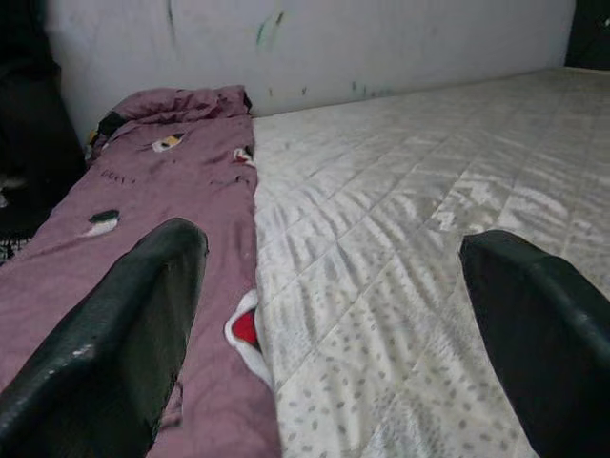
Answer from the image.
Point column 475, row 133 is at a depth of 97.2 centimeters.
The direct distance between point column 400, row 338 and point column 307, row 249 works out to 21.9 centimeters.
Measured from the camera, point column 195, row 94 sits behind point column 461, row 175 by 53.4 centimeters.
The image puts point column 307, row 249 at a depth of 58.9 centimeters.
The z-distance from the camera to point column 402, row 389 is 35.8 centimeters.
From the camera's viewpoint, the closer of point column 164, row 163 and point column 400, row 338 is point column 400, row 338.
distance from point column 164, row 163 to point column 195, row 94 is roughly 42.3 centimeters
